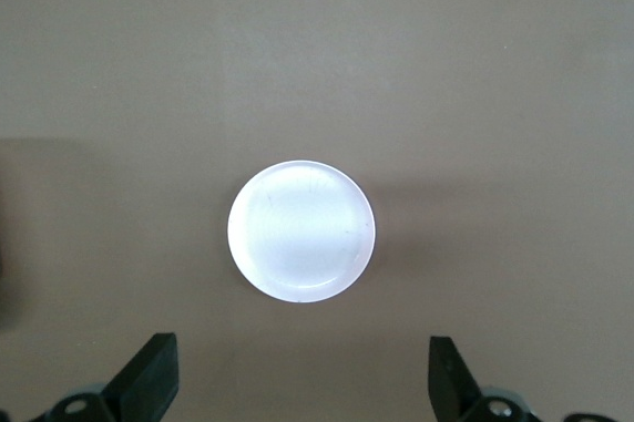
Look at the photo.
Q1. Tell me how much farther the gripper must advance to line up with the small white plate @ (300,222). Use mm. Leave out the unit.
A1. 389

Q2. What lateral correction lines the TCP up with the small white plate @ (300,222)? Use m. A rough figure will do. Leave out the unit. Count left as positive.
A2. +0.03

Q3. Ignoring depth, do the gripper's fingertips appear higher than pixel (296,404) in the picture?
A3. yes

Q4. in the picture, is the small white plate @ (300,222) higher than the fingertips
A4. yes

